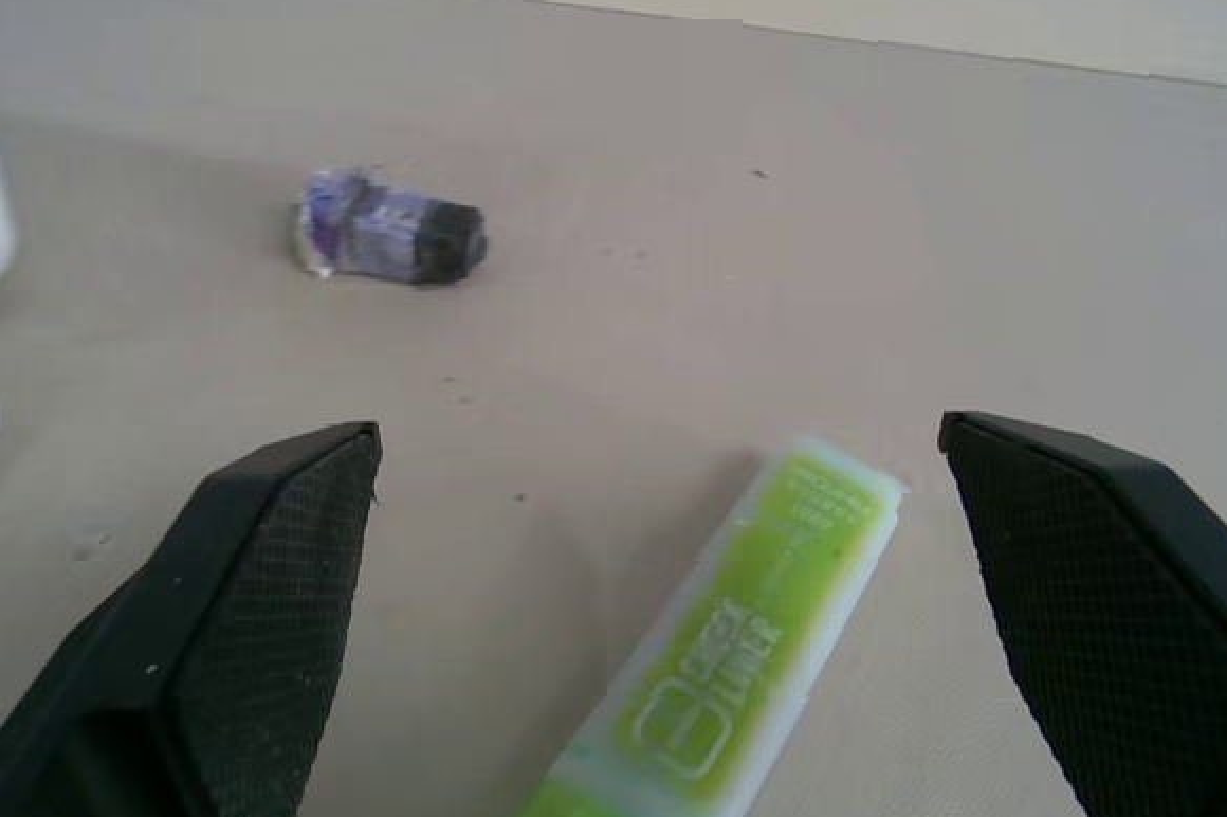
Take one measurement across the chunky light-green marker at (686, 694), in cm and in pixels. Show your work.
Real size ≈ 2.4 cm
Edge pixels: (632, 657), (776, 757)
Apparent size = √((776 − 632)² + (757 − 657)²) = 175 px
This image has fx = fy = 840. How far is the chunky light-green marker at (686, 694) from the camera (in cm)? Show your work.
Distance from the camera = focal length × real size ÷ apparent size = 840 × 2.4 ÷ 175 = 11.5 cm
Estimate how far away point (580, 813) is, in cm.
10.6
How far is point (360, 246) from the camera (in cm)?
18.7
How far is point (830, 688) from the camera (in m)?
0.134
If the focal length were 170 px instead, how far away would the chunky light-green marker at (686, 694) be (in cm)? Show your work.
Distance from the camera = focal length × real size ÷ apparent size = 170 × 2.4 ÷ 175 = 2.3 cm
